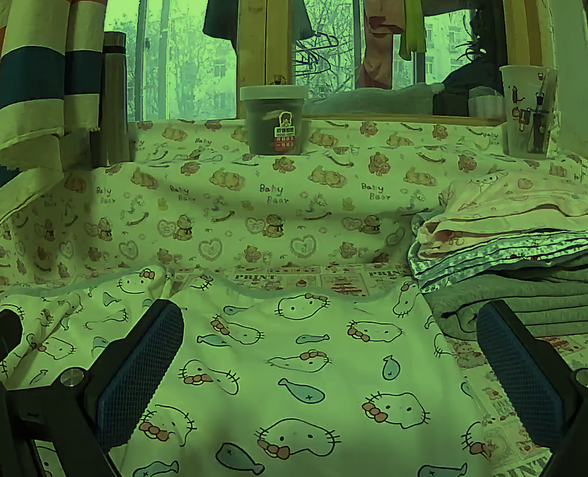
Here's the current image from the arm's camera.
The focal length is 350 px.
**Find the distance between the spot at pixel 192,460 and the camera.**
Its depth is about 0.169 m.

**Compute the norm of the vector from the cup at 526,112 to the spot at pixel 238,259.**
Around 0.513 m.

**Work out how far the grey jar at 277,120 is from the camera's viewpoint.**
Somewhere near 0.479 m.

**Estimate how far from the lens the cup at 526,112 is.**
The camera is 0.458 m from the cup at 526,112.

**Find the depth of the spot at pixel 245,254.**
Close to 0.489 m.

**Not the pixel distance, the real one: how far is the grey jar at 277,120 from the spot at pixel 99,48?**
Around 0.299 m.

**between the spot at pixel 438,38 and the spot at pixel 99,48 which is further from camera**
Probably the spot at pixel 438,38.

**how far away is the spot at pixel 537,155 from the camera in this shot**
About 0.479 m.

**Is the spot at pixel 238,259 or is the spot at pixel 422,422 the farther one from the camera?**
Looks like the spot at pixel 238,259.

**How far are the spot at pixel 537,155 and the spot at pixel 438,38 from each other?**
~0.711 m

